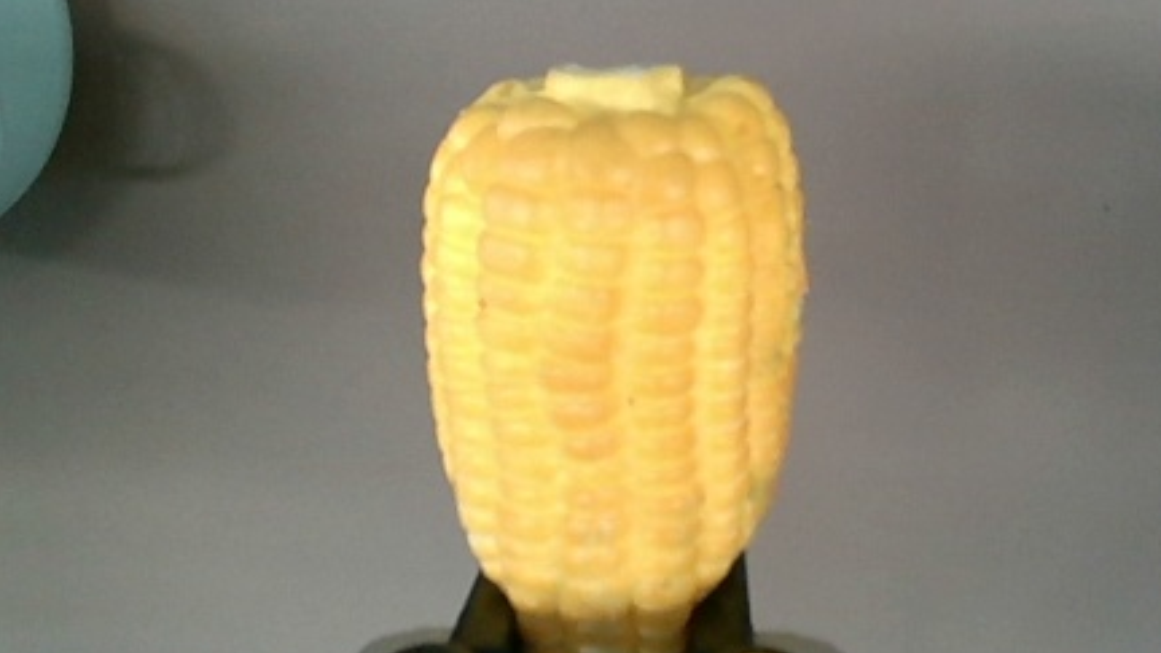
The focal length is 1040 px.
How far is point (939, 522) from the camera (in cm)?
55.9
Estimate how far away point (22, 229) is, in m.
0.550
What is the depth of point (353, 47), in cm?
50.2
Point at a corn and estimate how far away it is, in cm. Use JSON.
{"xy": [611, 213], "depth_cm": 11.1}
